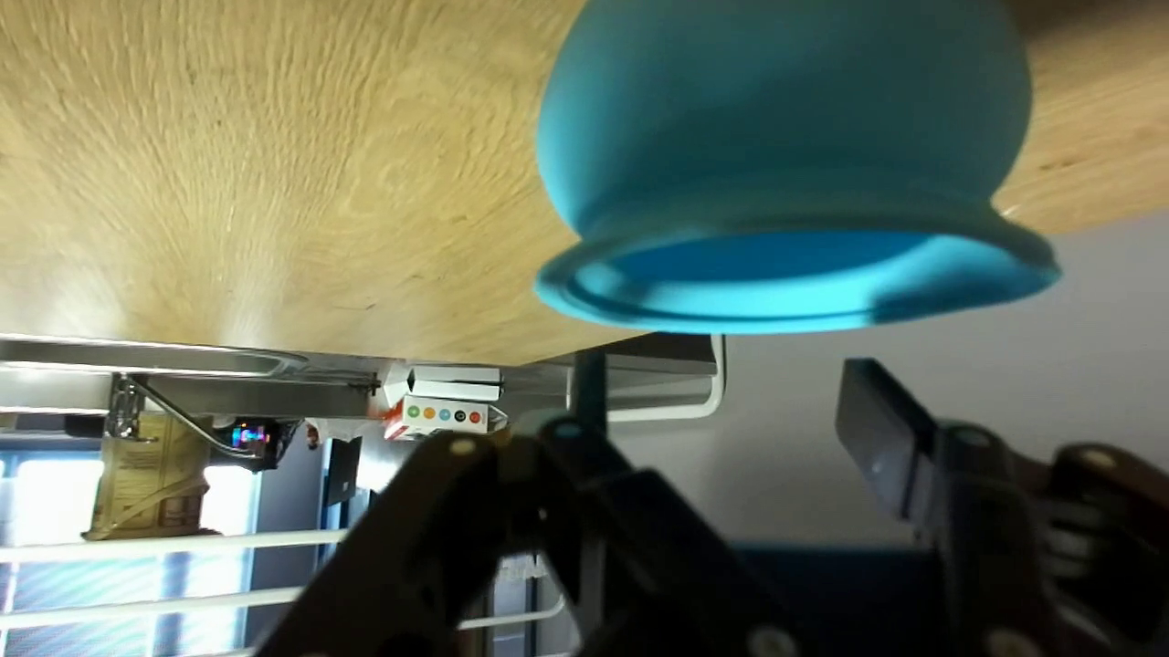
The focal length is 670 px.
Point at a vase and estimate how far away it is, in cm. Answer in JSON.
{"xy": [791, 128], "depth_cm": 10.1}
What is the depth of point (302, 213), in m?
0.305
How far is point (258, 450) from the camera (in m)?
4.033
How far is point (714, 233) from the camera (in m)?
0.098
